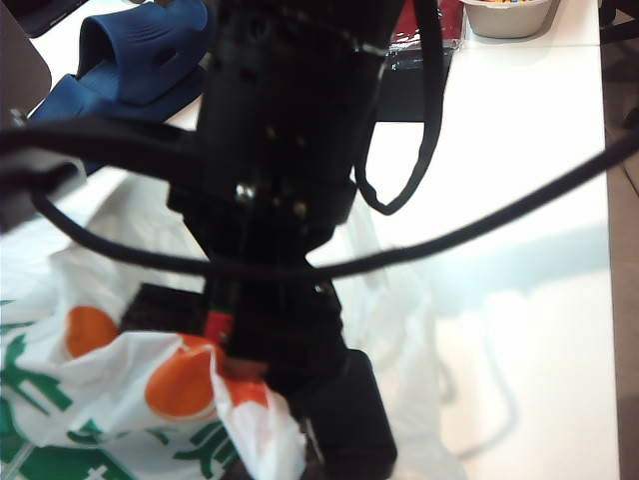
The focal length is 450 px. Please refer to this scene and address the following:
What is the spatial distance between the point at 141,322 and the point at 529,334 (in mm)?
276

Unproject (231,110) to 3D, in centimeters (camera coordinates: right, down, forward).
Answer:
(-2.9, -3.9, 13.5)

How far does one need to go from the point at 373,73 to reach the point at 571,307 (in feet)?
0.846

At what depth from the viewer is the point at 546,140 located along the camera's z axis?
421 mm

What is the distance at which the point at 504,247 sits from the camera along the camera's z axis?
361mm

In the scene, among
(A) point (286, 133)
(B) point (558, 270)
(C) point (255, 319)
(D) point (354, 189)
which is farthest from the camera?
(B) point (558, 270)

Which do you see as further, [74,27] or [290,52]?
[74,27]

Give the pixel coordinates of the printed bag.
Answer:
(149, 400)

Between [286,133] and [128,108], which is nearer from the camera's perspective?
[286,133]

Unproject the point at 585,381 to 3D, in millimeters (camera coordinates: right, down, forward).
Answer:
(163, 89, 289)

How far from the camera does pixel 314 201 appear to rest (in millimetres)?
145

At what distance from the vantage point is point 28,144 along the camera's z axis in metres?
0.139

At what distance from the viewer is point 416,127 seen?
470 mm

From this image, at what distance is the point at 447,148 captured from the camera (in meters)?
0.442

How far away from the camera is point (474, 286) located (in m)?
0.346

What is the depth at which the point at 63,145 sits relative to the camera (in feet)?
0.451

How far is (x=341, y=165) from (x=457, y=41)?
47.6cm

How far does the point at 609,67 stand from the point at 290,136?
73.84 inches
